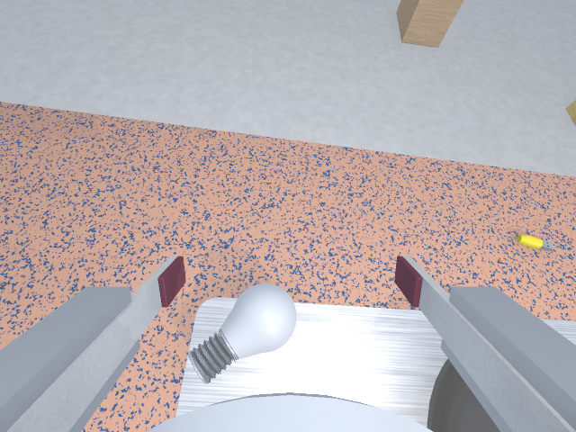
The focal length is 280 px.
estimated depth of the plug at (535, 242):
27.7 centimetres
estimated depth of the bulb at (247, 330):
18.7 centimetres
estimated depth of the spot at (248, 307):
19.1 centimetres
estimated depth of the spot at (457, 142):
163.2 centimetres
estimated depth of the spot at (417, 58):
202.4 centimetres
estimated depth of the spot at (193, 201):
28.2 centimetres
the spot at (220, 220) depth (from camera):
27.3 centimetres
